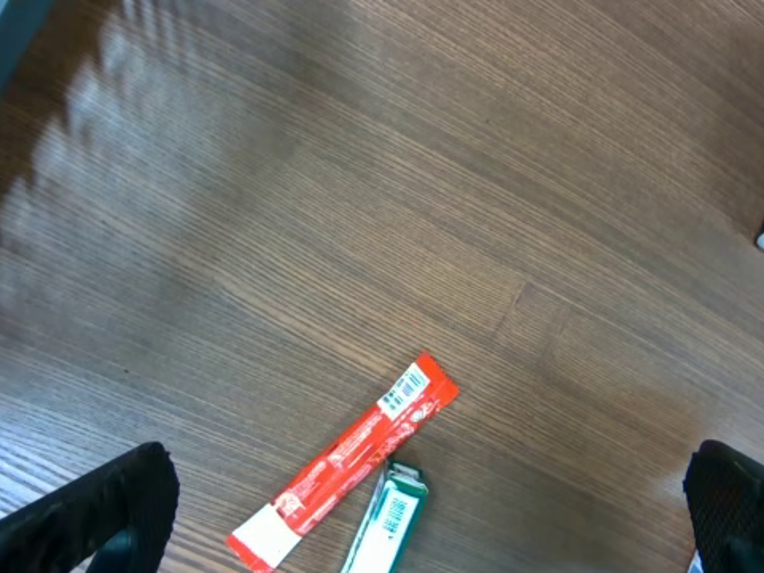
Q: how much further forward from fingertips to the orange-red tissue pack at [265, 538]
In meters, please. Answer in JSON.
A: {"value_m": 0.132}
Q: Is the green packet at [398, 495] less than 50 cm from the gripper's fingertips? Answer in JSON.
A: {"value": true}
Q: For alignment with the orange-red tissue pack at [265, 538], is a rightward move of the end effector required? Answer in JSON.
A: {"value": false}
